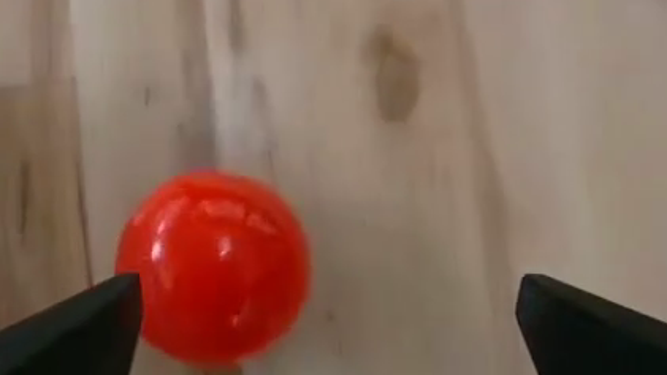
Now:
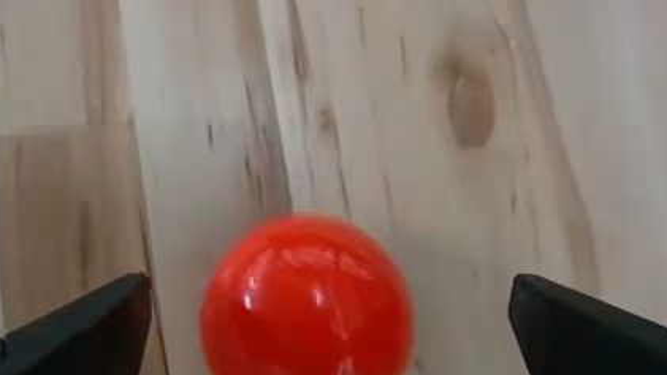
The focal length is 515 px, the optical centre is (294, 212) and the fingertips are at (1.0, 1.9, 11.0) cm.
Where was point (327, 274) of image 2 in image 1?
[235, 226]
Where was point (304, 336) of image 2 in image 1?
[210, 280]
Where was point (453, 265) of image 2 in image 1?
[371, 228]
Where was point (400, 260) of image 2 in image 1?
[307, 217]
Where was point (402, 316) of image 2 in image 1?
[300, 268]
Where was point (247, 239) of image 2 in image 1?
[163, 188]
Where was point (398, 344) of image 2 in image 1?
[294, 292]
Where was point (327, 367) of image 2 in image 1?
[229, 310]
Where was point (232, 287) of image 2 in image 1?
[146, 231]
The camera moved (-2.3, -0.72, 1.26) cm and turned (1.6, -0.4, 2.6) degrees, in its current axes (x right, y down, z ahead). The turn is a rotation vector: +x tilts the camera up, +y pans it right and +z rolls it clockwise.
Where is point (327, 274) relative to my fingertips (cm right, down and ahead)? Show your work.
In image 1: (235, 226)
Lens distortion: small
Corrected for the turn = (235, 226) rotated by (-1.6, 0.4, -2.6) degrees = (240, 243)
Shift in x = 240 - 327 = -87 px
Pixels from centre = 240 - 294 = -54 px
Depth = (focal length * move right - pixels from centre * move ahead) / shift = (515 * (-2.3) - (-54) * 1.26) / (-87) = (-1184.5 - (-68.04)) / (-87) = -1116.46 / (-87) = 12.8 cm
Right of the camera = (x - centre x) * depth / focal length = (327 - 294) * 12.8 / 515 = 0.8 cm
Down from the camera = (y - centre y) * depth / focal length = (274 - 212) * 12.8 / 515 = 1.5 cm
Offset = (right, down, depth) - fingertips = (0.8, 1.5, 12.8) - (1.0, 1.9, 11.0) = (-0.2, -0.4, 1.8) cm
If I closed now, would that point be between the fingertips? no
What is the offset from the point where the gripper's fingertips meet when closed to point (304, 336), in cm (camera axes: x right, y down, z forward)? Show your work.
In image 1: (210, 280)
Lens distortion: small
Corrected for the turn = (210, 280) rotated by (-1.6, 0.4, -2.6) degrees = (217, 298)
Shift in x = 217 - 304 = -87 px
Pixels from centre = 217 - 294 = -77 px
Depth = (focal length * move right - pixels from centre * move ahead) / shift = (515 * (-2.3) - (-77) * 1.26) / (-87) = (-1184.5 - (-97.02)) / (-87) = -1087.48 / (-87) = 12.5 cm
Right of the camera = (x - centre x) * depth / focal length = (304 - 294) * 12.5 / 515 = 0.2 cm
Down from the camera = (y - centre y) * depth / focal length = (336 - 212) * 12.5 / 515 = 3.0 cm
Offset = (right, down, depth) - fingertips = (0.2, 3.0, 12.5) - (1.0, 1.9, 11.0) = (-0.8, 1.1, 1.5) cm
If I closed now, would that point be between the fingertips? maybe
